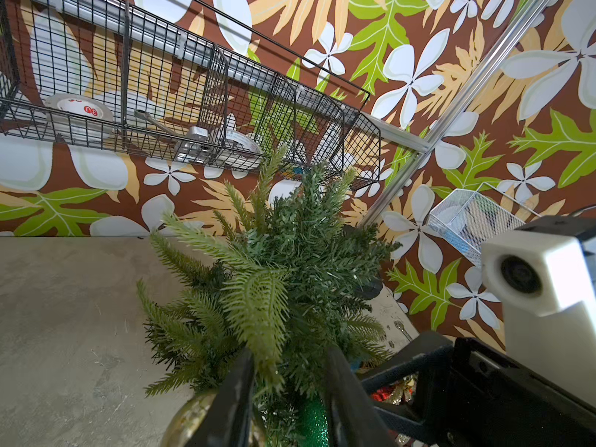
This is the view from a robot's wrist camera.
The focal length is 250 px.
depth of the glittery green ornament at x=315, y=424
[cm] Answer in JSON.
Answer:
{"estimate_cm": 20}
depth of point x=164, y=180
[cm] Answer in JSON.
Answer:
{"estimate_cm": 50}
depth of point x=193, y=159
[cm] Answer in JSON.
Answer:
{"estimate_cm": 34}
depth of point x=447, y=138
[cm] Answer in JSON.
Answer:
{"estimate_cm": 78}
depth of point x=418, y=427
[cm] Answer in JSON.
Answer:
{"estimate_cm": 16}
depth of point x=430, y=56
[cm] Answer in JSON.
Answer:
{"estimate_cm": 59}
